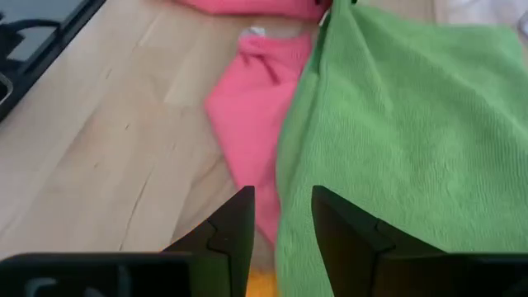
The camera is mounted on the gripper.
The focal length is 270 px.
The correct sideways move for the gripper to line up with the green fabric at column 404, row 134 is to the right.
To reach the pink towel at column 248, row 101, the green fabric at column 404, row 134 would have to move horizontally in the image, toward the left.
